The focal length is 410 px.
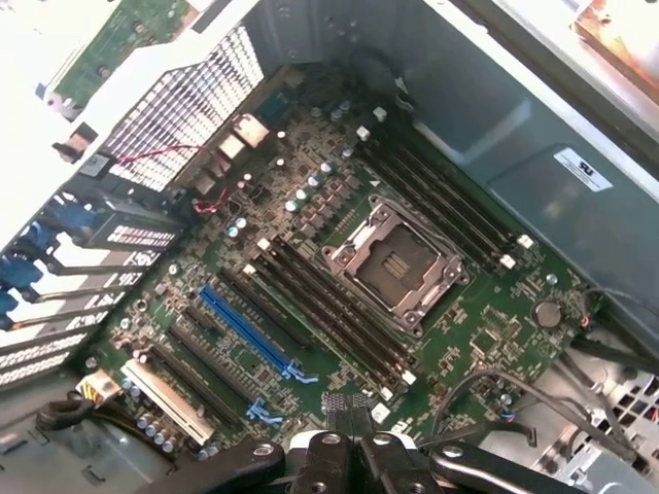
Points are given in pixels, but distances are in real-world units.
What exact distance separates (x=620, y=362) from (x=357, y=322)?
0.710ft

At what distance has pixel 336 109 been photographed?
32.2 cm

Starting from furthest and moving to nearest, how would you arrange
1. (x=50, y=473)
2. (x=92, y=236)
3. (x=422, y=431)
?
(x=422, y=431) > (x=50, y=473) > (x=92, y=236)

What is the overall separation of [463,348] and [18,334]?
0.987ft

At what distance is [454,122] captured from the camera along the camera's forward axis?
0.275m

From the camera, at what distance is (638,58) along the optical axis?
34.2cm

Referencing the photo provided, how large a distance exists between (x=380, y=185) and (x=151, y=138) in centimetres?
17.1

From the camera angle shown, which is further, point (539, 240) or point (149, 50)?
point (539, 240)

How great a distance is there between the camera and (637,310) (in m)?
0.296

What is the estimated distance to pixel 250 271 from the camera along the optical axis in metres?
0.303

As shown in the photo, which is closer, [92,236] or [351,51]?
[92,236]

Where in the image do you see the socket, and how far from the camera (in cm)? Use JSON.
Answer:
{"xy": [391, 267], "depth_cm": 32.2}

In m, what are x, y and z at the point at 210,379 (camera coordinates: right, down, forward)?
(-0.094, 0.102, 0.323)

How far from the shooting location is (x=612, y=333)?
1.093 ft

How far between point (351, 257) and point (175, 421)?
7.56 inches

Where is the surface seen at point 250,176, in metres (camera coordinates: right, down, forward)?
(-0.061, -0.059, 0.315)

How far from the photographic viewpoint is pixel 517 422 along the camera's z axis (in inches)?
12.98

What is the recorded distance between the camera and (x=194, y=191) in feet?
1.053
